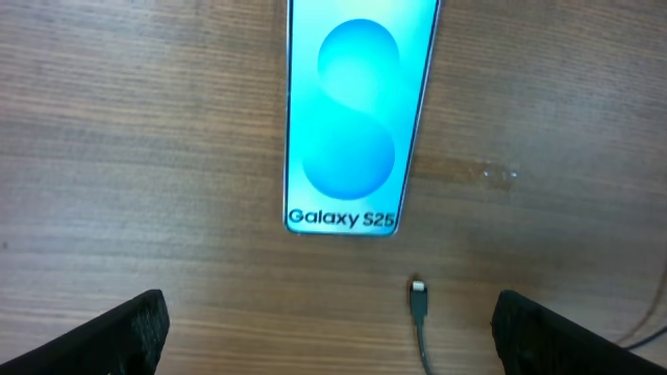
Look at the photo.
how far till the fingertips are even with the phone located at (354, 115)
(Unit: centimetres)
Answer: 10.4
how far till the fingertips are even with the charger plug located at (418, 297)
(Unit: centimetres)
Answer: 11.1
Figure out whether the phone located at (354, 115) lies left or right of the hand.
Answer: right
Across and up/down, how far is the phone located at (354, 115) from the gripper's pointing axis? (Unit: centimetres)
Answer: right: 1.1, then up: 2.9
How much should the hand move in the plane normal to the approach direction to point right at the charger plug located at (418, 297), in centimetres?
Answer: right: 6.1, then down: 10.3
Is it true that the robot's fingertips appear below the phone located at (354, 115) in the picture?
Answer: yes
